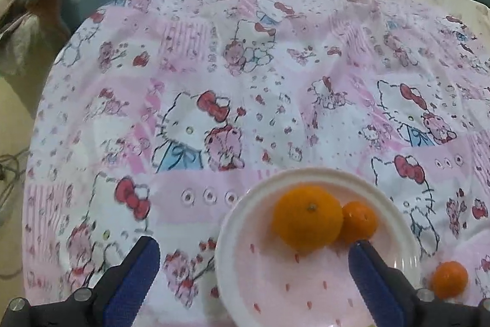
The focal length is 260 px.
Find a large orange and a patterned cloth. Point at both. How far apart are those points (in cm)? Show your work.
Large orange: at (306, 214), depth ≈ 21.4 cm
Patterned cloth: at (210, 81), depth ≈ 36.3 cm
Difference across the image ≈ 20.0 cm
Depth difference = 36.3 - 21.4 = 14.9 cm
Total distance = √(difference across the image² + depth difference²) = √(20.0² + 14.9²) = 24.9 cm
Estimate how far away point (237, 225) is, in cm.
23.6
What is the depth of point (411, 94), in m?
0.362
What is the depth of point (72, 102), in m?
0.303
